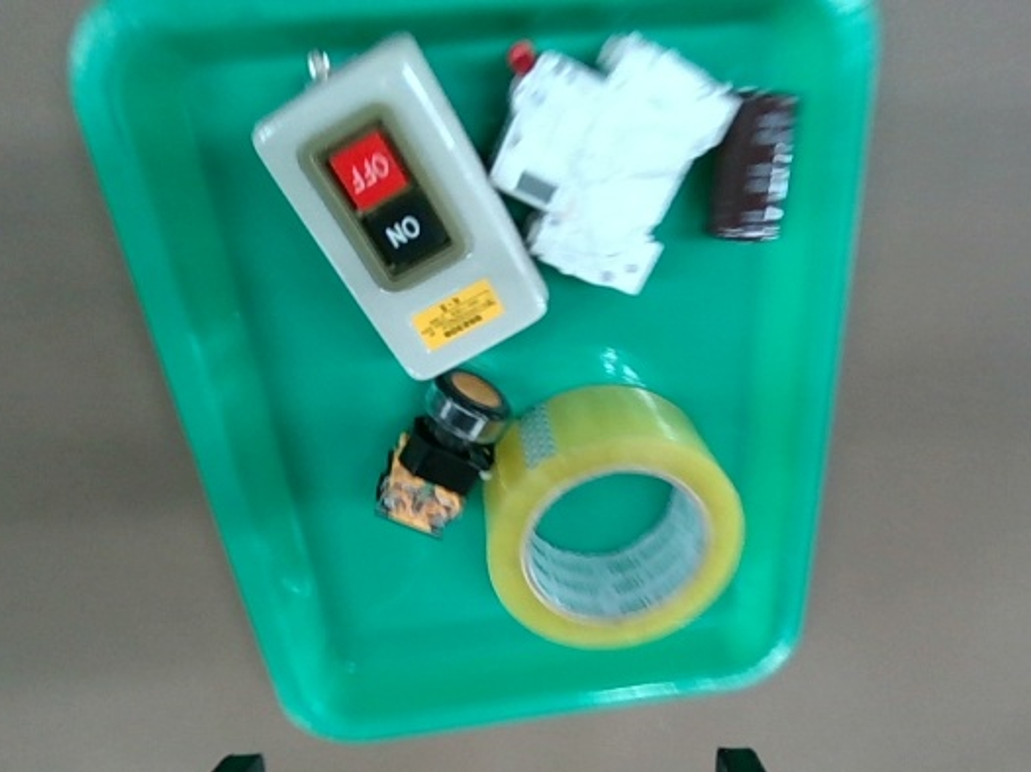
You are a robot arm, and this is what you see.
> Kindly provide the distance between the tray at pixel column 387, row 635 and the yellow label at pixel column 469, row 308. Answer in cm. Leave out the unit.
20.1
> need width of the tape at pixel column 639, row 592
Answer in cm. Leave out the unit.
10.8
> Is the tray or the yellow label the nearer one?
yellow label
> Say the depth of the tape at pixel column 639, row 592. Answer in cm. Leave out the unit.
35.6
